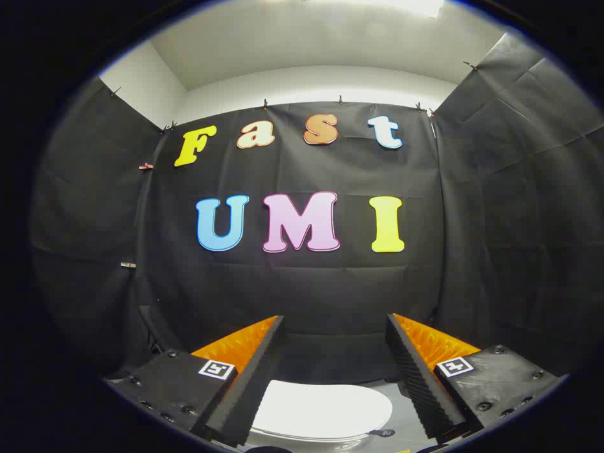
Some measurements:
### The surface at 414,102 vs the surface at 196,290: how much deeper into the scene is the first? (in centimeters)
Estimated 18.9 cm.

### The surface at 215,123 vs the surface at 360,350: how much deeper into the scene is the first? (in centimeters)
Estimated 46.5 cm.

### The surface at 203,265 vs the surface at 377,344: how much deeper into the scene is the first? (in centimeters)
Estimated 21.3 cm.

### Compute the depth of the surface at 402,152 in camera coordinates. (in centimeters)
About 108.3 cm.

